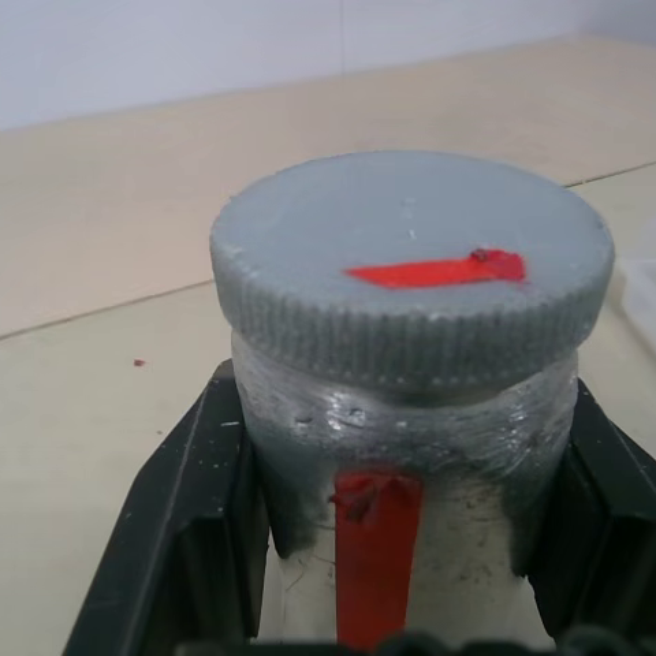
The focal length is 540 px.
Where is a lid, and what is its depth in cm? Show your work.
Location: (306, 242)
Endpoints: (215, 270), (610, 270)
Size in pixels = 610 − 215 = 395 px
True size ≈ 4.3 cm
Distance = focal length × true size ÷ size in pixels = 540 × 4.3 ÷ 395 = 5.9 cm
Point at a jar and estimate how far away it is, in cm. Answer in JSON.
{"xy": [409, 399], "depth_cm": 5.5}
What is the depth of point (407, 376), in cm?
5.3
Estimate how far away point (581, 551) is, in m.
0.06
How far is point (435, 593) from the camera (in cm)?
6.9
